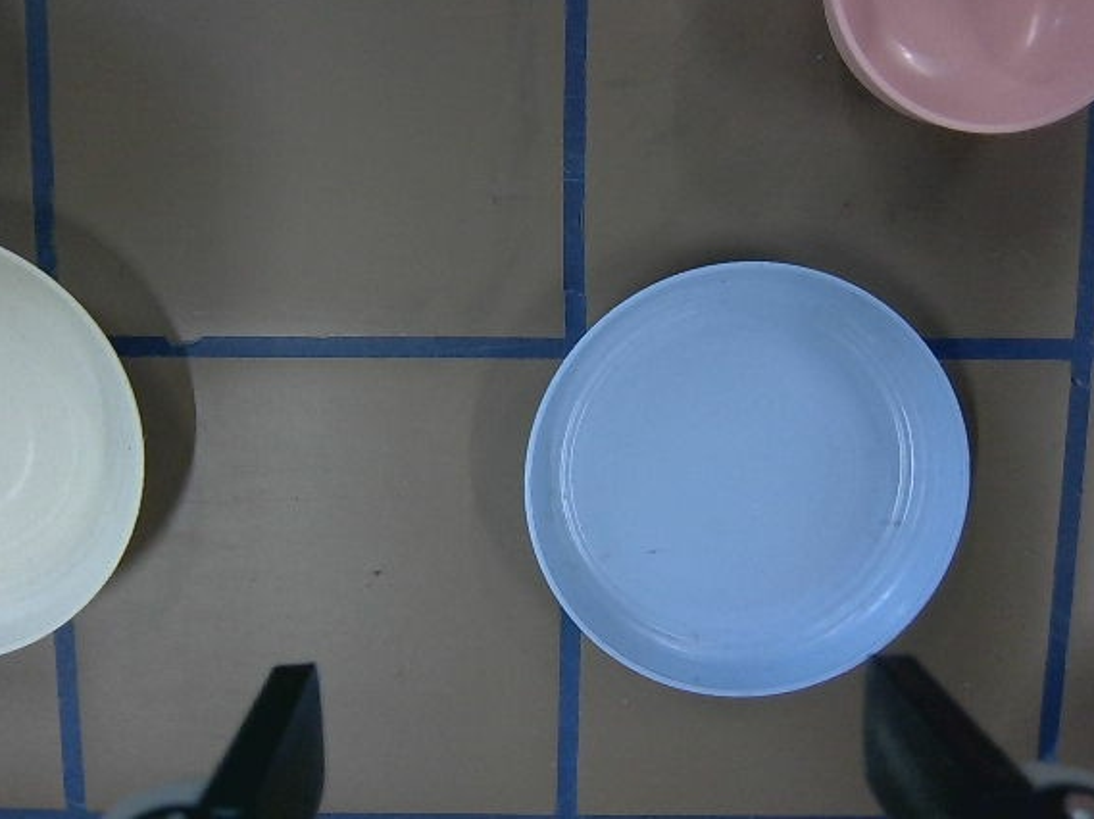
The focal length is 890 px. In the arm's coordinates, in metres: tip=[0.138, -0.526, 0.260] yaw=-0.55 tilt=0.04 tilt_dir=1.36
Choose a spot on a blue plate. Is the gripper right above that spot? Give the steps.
Blue plate: at (750, 454)
Going straight down, the gripper lands at: (557, 452)
Offset right in the picture ≈ 0.091 m
Offset up in the picture ≈ -0.004 m
Picture right, in the arm's axes = (cos(yaw), sin(yaw)) = (cos(-0.55), sin(-0.55)) = (0.853, -0.523)
Picture up, in the arm's axes = (-sin(yaw), cos(yaw)) = (0.523, 0.853)
Move = offset right × picture right + offset up × picture up = 0.091 × (0.853, -0.523) + (-0.004) × (0.523, 0.853) = (0.076, -0.051) m
Target = tip + move = (0.138, -0.526) + (0.076, -0.051) = (0.214, -0.577) m
Length of the move = √(0.076² + (-0.051)²) = 0.092 m
Lined up (within 0.02 m)? 0.092 ≥ 0.02, so no
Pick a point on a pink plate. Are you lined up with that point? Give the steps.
Pink plate: at (981, 10)
Going straight down, the gripper lands at: (557, 452)
Offset right in the picture ≈ 0.192 m
Offset up in the picture ≈ 0.196 m
Picture right, in the arm's axes = (cos(yaw), sin(yaw)) = (cos(-0.55), sin(-0.55)) = (0.853, -0.523)
Picture up, in the arm's axes = (-sin(yaw), cos(yaw)) = (0.523, 0.853)
Move = offset right × picture right + offset up × picture up = 0.192 × (0.853, -0.523) + 0.196 × (0.523, 0.853) = (0.266, 0.067) m
Target = tip + move = (0.138, -0.526) + (0.266, 0.067) = (0.404, -0.459) m
Length of the move = √(0.266² + 0.067²) = 0.274 m
Lined up (within 0.02 m)? 0.274 ≥ 0.02, so no
